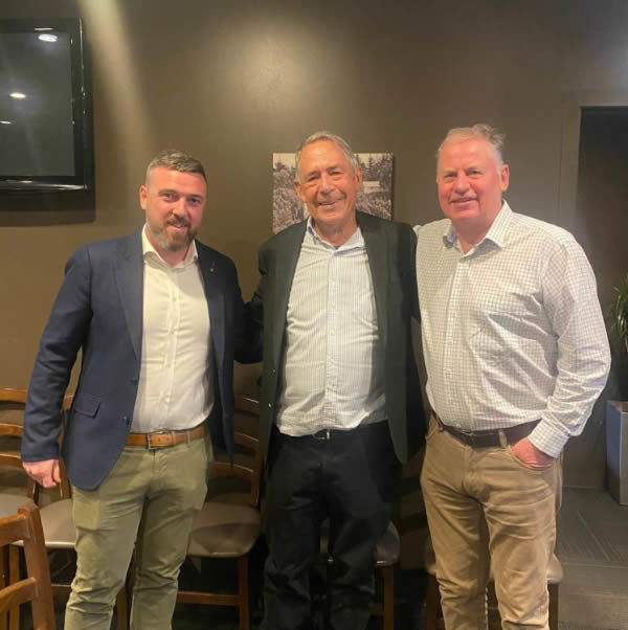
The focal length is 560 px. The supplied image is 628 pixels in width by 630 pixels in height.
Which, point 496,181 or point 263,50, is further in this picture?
point 263,50

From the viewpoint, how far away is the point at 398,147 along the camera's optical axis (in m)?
2.33

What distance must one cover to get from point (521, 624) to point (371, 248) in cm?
122

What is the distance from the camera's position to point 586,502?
3469 mm

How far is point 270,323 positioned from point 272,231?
0.65 meters

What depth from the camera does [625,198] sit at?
3.73 metres

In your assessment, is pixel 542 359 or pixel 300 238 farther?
pixel 300 238

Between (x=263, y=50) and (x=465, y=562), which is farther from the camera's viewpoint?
(x=263, y=50)

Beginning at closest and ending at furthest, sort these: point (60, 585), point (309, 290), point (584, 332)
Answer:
1. point (584, 332)
2. point (309, 290)
3. point (60, 585)

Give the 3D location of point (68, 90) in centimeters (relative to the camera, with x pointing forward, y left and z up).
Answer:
(233, 102, 93)

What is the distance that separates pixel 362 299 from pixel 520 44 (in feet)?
4.26

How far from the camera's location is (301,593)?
1954 millimetres

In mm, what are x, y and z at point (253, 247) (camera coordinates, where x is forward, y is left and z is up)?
(2438, 261, 293)

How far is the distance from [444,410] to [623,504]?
95.2 inches

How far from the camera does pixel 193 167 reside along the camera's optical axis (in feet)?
5.75

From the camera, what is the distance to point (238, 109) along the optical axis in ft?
7.80

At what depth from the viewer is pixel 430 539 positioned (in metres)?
2.04

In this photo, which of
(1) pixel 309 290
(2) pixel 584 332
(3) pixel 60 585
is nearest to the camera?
(2) pixel 584 332

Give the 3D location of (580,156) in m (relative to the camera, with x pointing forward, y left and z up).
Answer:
(3.69, -1.75, 1.04)

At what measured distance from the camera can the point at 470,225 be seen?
5.43 ft

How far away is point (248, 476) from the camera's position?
7.87 ft

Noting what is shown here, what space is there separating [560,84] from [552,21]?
0.24 metres

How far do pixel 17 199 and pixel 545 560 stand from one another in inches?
98.1
